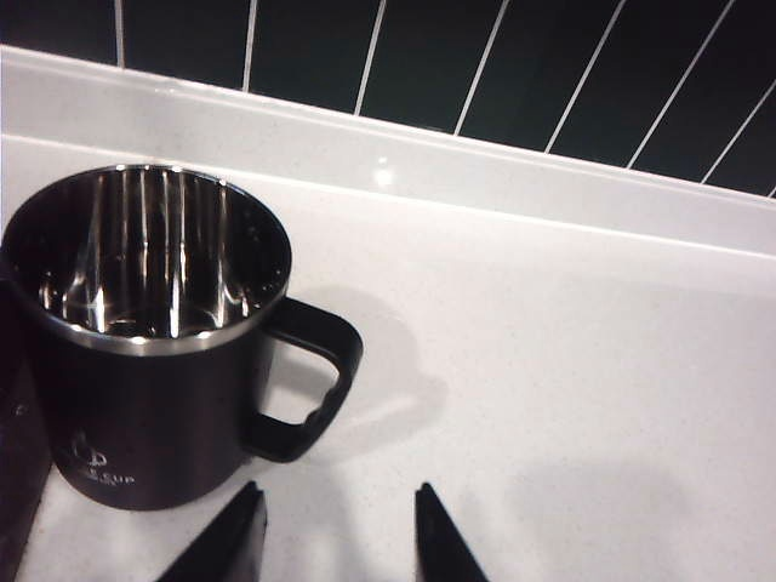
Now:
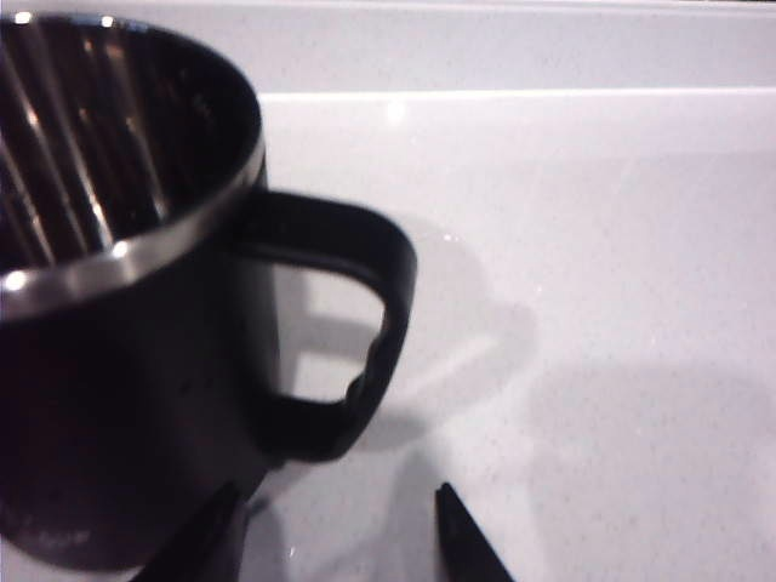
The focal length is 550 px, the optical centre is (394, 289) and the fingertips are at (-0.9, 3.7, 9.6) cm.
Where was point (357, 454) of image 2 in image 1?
[302, 461]
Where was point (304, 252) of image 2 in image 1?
[303, 339]
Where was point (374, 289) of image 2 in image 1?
[335, 364]
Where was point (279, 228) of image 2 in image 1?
[291, 322]
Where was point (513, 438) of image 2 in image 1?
[413, 471]
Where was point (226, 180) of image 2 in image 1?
[271, 297]
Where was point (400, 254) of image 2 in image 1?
[353, 345]
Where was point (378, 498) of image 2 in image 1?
[312, 495]
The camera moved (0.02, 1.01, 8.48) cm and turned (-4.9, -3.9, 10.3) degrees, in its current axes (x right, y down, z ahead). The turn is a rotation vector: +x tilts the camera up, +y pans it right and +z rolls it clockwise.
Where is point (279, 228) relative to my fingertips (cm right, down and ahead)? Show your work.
Match in image 1: (291, 322)
Lens distortion: small
With the camera's turn undone = (291, 322) rotated by (4.9, 3.9, -10.3) degrees = (333, 289)
Shift in y = 289 − 228 = 61 px
Pixels from centre = 289 − 289 = 0 px
Depth = (focal length × move down − pixels from centre × move ahead) ÷ shift = (550 × 1.01 − 0 × 8.48) ÷ 61 = (555.5 − 0) ÷ 61 = 555.5 ÷ 61 = 9.1 cm
Right of the camera = (x − centre x) × depth ÷ focal length = (279 − 394) × 9.1 ÷ 550 = -1.9 cm
Down from the camera = (y − centre y) × depth ÷ focal length = (228 − 289) × 9.1 ÷ 550 = -1.0 cm
From the fingertips = (right, down, depth) − fingertips = (-1.9, -1.0, 9.1) − (-0.9, 3.7, 9.6) = (-1.0, -4.7, -0.5) cm
Between the fingers? no
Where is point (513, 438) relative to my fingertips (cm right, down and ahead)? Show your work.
Match in image 1: (413, 471)
Lens distortion: small
With the camera's turn undone = (413, 471) rotated by (4.9, 3.9, -10.3) degrees = (477, 412)
Shift in x = 477 − 513 = -36 px
Pixels from centre = 477 − 394 = 83 px
Depth = (focal length × move right − pixels from centre × move ahead) ÷ shift = (550 × 0.02 − 83 × 8.48) ÷ (-36) = (11 − 703.84) ÷ (-36) = -692.84 ÷ (-36) = 19.2 cm
Right of the camera = (x − centre x) × depth ÷ focal length = (513 − 394) × 19.2 ÷ 550 = 4.2 cm
Down from the camera = (y − centre y) × depth ÷ focal length = (438 − 289) × 19.2 ÷ 550 = 5.2 cm
From the fingertips = (right, down, depth) − fingertips = (4.2, 5.2, 19.2) − (-0.9, 3.7, 9.6) = (5.1, 1.5, 9.6) cm
Between the fingers? no
